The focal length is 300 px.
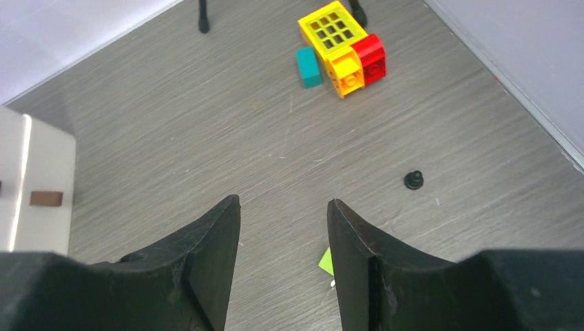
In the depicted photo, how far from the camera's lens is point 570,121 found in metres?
0.32

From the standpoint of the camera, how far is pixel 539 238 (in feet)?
1.00

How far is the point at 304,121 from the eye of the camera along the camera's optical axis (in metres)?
0.41

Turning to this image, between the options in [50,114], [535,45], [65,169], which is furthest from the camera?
[50,114]

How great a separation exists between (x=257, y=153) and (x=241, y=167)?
29mm

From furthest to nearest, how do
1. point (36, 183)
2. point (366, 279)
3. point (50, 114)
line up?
point (50, 114) > point (36, 183) > point (366, 279)

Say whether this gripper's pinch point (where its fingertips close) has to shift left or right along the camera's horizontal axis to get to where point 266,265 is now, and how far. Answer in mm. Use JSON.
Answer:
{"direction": "left", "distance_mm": 24}

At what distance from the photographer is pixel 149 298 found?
53 mm

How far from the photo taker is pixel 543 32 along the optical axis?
300mm

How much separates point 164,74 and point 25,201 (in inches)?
10.54

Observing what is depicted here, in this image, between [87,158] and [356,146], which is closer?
[356,146]

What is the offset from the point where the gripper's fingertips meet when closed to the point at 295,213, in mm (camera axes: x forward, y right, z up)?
(222, 11, -37)

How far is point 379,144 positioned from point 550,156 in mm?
183

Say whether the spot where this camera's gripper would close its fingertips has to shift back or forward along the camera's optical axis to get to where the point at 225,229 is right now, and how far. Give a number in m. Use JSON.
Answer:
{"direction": "back", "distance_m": 0.038}

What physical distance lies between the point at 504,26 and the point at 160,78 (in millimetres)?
487

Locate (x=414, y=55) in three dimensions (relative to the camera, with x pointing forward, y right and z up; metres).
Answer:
(0.401, 0.171, 0.154)

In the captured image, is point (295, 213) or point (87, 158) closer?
point (295, 213)

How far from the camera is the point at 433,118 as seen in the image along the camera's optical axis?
1.208ft

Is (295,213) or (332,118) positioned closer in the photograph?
(295,213)

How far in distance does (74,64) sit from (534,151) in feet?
2.42

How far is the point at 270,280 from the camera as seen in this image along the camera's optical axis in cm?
35.4

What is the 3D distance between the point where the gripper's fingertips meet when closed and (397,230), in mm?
233

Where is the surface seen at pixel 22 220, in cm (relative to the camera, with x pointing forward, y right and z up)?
(38.4, -34.7, -6.7)

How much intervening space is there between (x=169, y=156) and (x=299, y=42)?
0.855ft

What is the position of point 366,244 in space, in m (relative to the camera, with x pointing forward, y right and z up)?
(0.086, 0.023, -0.022)

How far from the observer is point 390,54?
1.344 ft

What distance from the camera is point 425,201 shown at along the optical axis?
341 mm
